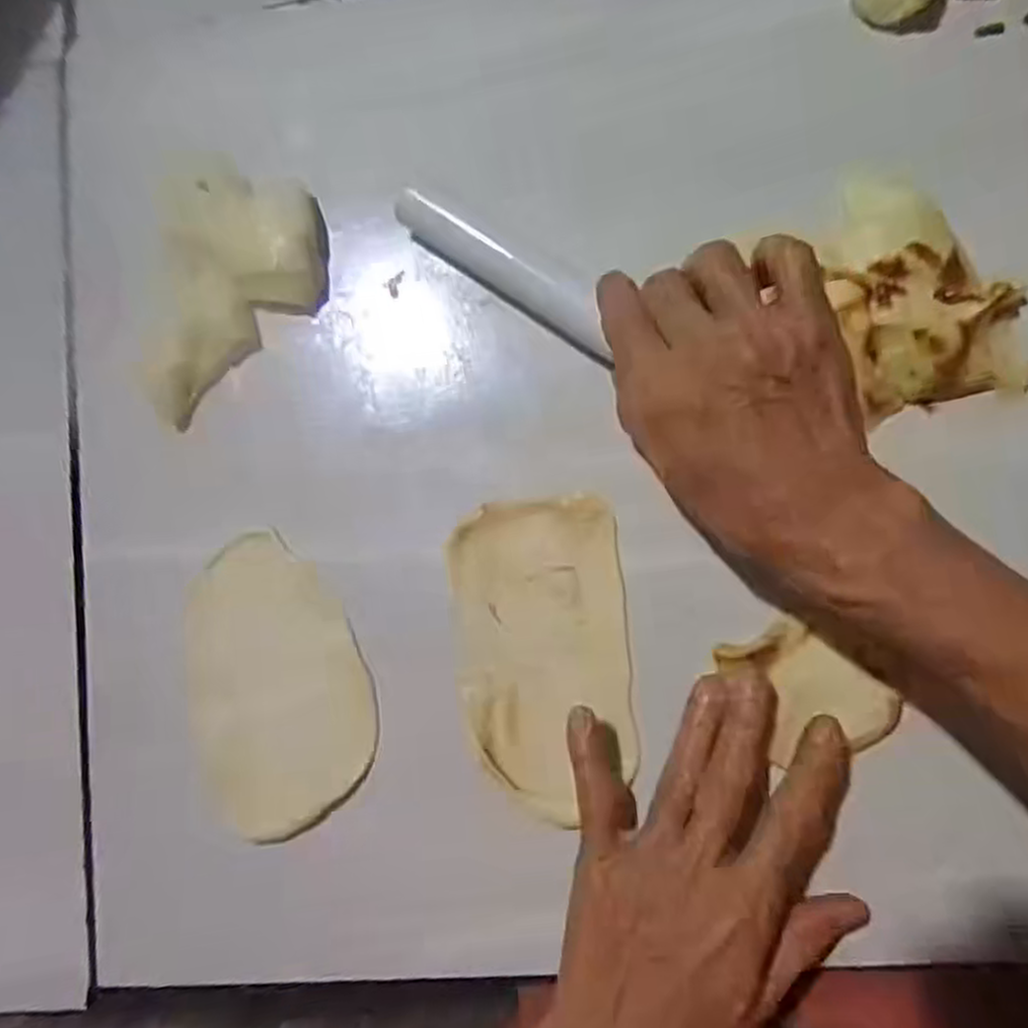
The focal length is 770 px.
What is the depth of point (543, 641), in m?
0.356
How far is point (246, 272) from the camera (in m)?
0.373
